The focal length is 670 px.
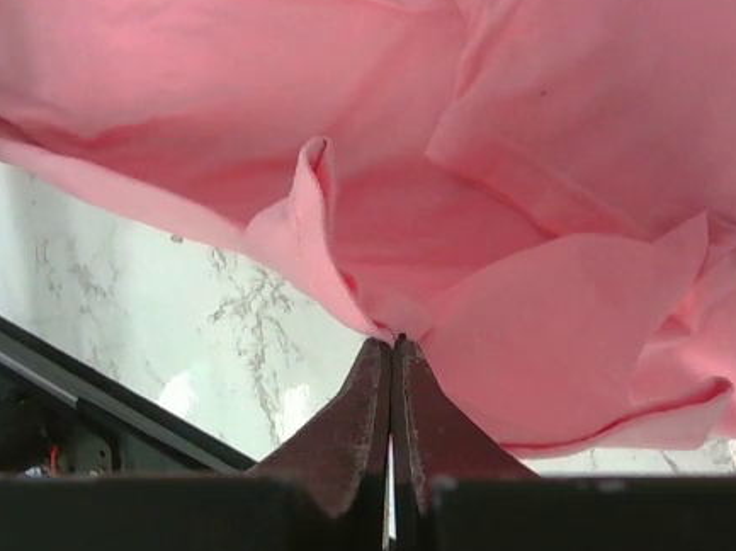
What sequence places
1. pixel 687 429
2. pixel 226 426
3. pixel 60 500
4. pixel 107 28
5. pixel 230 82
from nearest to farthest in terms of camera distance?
pixel 60 500, pixel 687 429, pixel 230 82, pixel 107 28, pixel 226 426

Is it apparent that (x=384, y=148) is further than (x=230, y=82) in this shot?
No

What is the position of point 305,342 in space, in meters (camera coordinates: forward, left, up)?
(0.392, 0.036, -0.039)

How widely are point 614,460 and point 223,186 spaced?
24.6 cm

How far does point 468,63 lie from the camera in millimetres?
282

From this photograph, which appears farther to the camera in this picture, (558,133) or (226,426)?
(226,426)

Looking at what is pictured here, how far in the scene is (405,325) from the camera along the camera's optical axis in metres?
0.155

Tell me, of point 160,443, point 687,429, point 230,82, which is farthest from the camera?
point 160,443

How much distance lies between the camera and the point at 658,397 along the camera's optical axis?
25.7 centimetres

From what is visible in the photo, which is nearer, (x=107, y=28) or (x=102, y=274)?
(x=107, y=28)

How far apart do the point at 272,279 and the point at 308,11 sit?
0.493 ft

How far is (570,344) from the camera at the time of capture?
0.210 m

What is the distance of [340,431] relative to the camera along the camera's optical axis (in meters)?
0.094

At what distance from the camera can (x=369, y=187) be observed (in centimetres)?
32.1

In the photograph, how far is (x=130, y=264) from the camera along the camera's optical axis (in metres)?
0.457

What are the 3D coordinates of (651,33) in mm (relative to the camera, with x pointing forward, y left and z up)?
(241, -107, 91)

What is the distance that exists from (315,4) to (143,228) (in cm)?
19.7

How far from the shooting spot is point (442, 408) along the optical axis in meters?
0.101

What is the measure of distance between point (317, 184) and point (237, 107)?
211 millimetres

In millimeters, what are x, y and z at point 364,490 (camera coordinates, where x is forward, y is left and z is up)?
(69, 0, -22)

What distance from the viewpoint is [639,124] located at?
25.3 cm

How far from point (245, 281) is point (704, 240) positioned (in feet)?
0.842

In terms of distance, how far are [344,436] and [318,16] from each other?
10.64 inches
